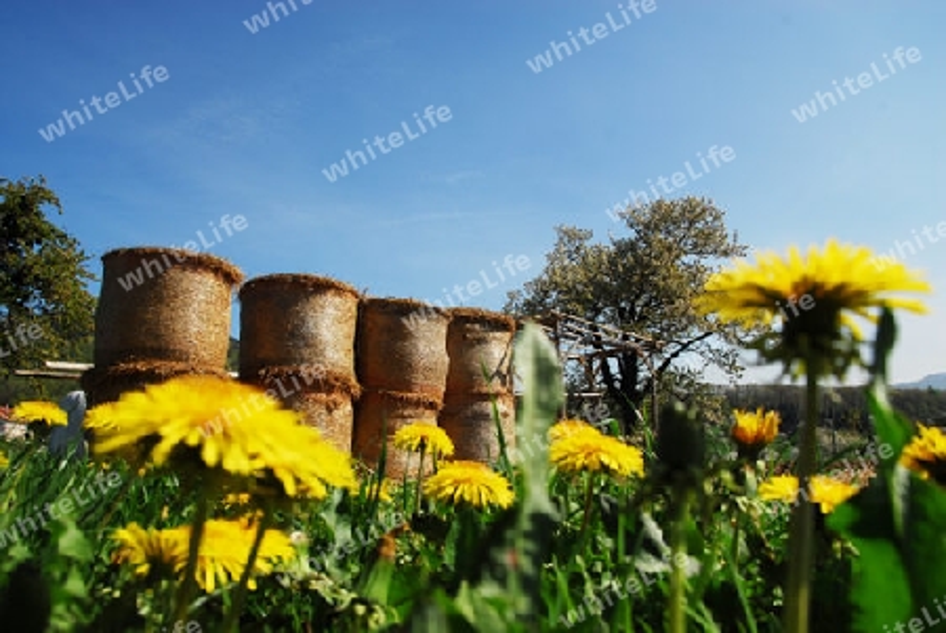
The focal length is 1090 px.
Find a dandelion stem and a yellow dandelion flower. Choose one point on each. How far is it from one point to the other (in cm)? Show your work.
Dandelion stem: at (192, 558), depth ≈ 18.8 cm
Yellow dandelion flower: at (221, 434), depth ≈ 19.1 cm
Difference across the image ≈ 2.2 cm
Depth difference = 19.1 - 18.8 = 0.3 cm
Straight-line distance = sqrt(difference across the image^2 + depth difference^2) = sqrt(2.2^2 + 0.3^2) = 2.2 cm
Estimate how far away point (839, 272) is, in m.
0.188
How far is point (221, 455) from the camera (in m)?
0.189
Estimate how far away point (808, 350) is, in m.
0.187
